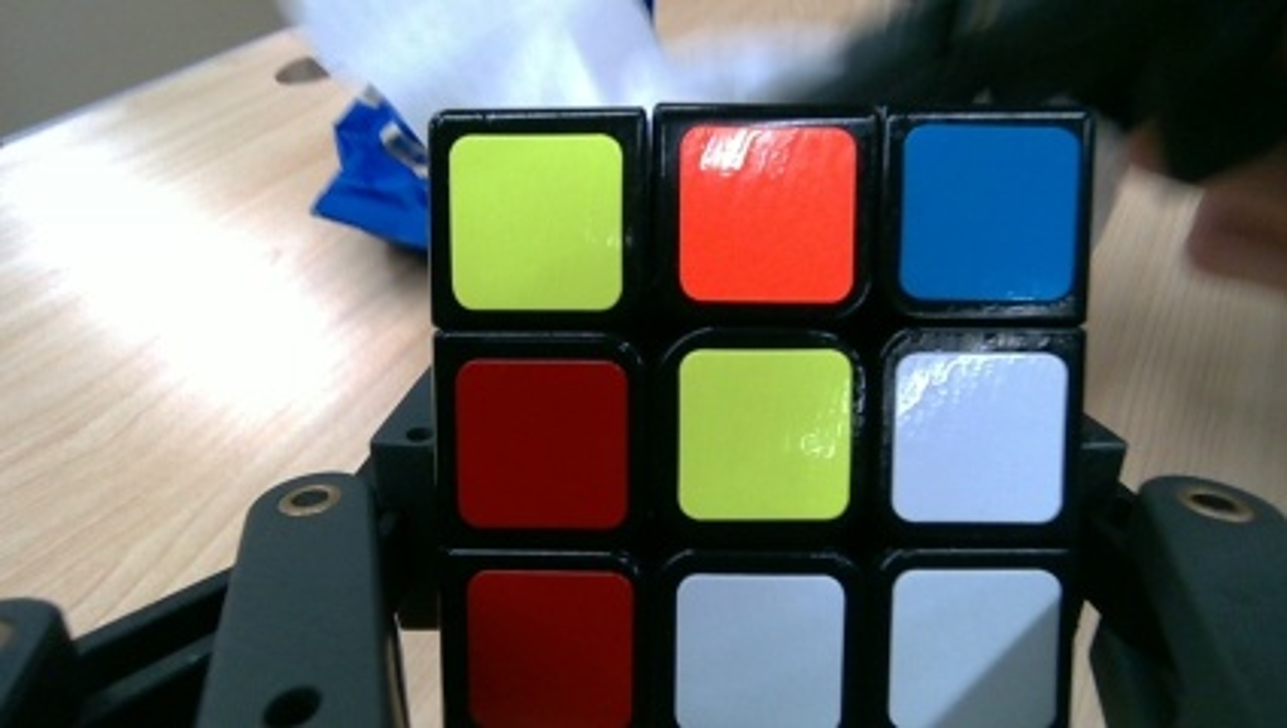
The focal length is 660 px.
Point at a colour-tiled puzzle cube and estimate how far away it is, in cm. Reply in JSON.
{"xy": [763, 292], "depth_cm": 6.7}
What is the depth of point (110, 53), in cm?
121.8
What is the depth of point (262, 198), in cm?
30.9
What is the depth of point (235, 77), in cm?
42.0
